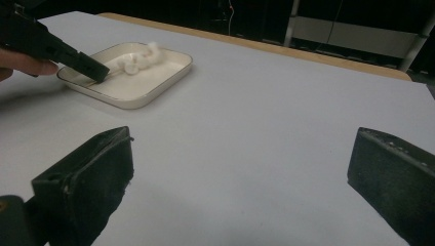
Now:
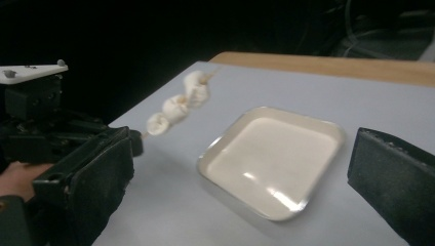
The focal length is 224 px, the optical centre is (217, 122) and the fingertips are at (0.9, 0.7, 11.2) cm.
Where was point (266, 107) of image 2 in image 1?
[137, 43]
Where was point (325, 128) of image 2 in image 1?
[179, 59]
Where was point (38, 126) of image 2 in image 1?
out of view
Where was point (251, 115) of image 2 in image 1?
[124, 48]
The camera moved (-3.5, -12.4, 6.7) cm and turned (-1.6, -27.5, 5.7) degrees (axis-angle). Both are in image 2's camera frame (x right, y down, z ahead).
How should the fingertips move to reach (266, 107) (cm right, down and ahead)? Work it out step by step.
Same point in image 1: (137, 43)
Lens distortion: small
Without the rotation = (137, 43) rotated by (1.6, 27.5, -5.7) degrees = (240, 43)
Disparity in y = 43 - 107 = -64 px
Pixels from centre = 43 - 122 = -79 px
Depth = (focal length * move down - pixels from centre * move ahead) / disparity = (224 * (-12.4) - (-79) * 6.7) / (-64) = (-2777.6 - (-529.3)) / (-64) = -2248.3 / (-64) = 35.1 cm
Right of the camera = (x - centre x) * depth / focal length = (266 - 217) * 35.1 / 224 = 7.7 cm
Down from the camera = (y - centre y) * depth / focal length = (107 - 122) * 35.1 / 224 = -2.4 cm
From the fingertips = (right, down, depth) - fingertips = (7.7, -2.4, 35.1) - (0.9, 0.7, 11.2) = (6.8, -3.1, 23.9) cm
Between the fingers? no
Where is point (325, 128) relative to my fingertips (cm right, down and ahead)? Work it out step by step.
Same point in image 1: (179, 59)
Lens distortion: small
Without the rotation = (179, 59) rotated by (1.6, 27.5, -5.7) degrees = (282, 49)
Disparity in y = 49 - 128 = -79 px
Pixels from centre = 49 - 122 = -73 px
Depth = (focal length * move down - pixels from centre * move ahead) / disparity = (224 * (-12.4) - (-73) * 6.7) / (-79) = (-2777.6 - (-489.1)) / (-79) = -2288.5 / (-79) = 29.0 cm
Right of the camera ~ 14.2 cm
Down from the camera ~ 0.8 cm
From the fingertips = (right, down, depth) - fingertips = (14.2, 0.8, 29.0) - (0.9, 0.7, 11.2) = (13.3, 0.1, 17.8) cm
Between the fingers? no
